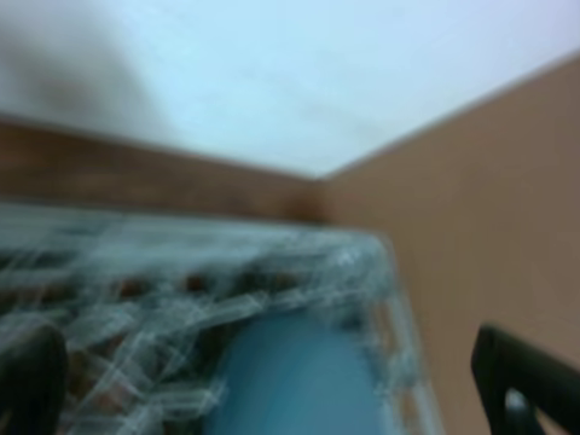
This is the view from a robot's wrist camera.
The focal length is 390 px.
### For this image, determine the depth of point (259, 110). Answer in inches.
Approximately 15.1 inches.

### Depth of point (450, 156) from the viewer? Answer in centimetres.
Somewhere near 47.8 centimetres.

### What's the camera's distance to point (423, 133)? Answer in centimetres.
Its depth is about 50.3 centimetres.

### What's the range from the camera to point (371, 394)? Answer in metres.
The depth is 0.344 metres.

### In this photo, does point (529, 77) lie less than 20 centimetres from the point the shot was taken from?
no

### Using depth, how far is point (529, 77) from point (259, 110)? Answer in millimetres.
My estimate is 296 millimetres.

